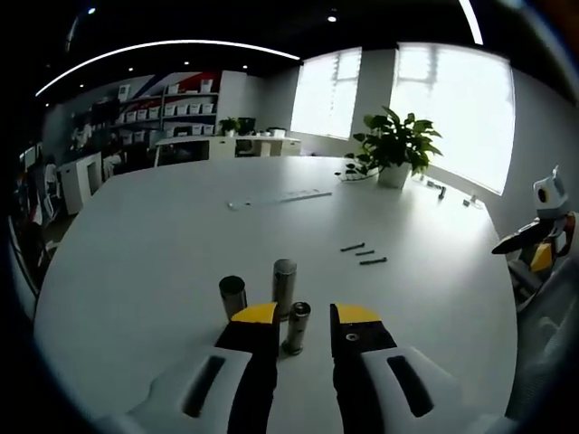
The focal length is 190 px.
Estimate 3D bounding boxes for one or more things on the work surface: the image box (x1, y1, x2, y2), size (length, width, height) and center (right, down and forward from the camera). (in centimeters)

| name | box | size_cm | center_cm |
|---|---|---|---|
| metal cylinder | [282, 302, 311, 355] | [1.5, 1.2, 6.4] | [0.3, 9.1, 12.9] |

